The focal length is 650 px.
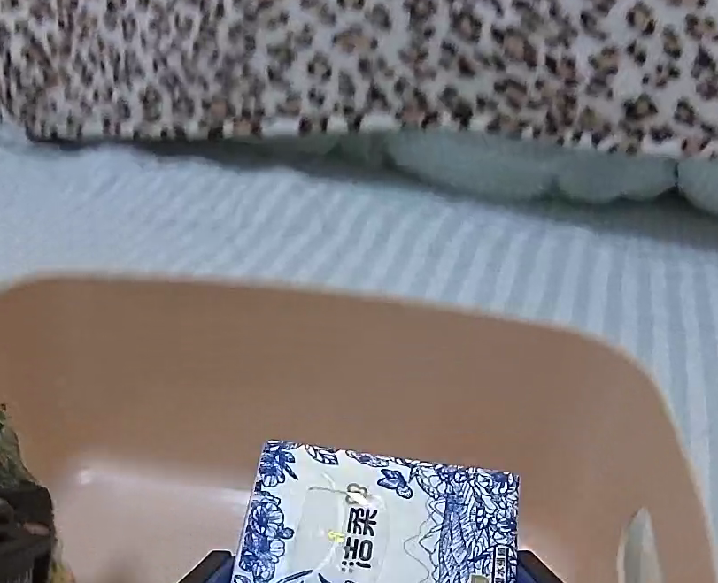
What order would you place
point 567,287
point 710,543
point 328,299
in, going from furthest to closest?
point 567,287
point 328,299
point 710,543

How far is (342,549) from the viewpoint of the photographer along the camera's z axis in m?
0.122

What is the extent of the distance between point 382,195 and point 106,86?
34.0cm

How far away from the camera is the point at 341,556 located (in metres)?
0.121

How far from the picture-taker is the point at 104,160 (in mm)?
693

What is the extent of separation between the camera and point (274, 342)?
279 millimetres

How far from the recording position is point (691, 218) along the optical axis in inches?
24.95

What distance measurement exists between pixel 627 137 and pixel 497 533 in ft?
1.635

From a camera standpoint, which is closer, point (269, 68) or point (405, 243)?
point (405, 243)

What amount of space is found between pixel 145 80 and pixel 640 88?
0.489 metres

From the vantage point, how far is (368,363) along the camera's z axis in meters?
0.274

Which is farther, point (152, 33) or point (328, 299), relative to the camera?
point (152, 33)

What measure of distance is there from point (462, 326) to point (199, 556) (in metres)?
0.159

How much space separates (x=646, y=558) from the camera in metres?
0.196

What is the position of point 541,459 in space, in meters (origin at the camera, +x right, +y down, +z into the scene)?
(0.078, 0.071, 0.270)

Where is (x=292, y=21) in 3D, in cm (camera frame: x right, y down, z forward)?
(-6.3, -26.0, 59.3)

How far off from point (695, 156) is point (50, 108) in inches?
27.01

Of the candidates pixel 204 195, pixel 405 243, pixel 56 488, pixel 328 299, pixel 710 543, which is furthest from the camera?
pixel 204 195

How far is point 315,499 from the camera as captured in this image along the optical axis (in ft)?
0.424

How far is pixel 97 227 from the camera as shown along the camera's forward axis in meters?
0.570

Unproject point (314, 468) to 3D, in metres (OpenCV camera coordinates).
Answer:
(-0.009, 0.037, 0.134)

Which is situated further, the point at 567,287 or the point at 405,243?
the point at 405,243

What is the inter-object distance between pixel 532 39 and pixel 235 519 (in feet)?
1.468
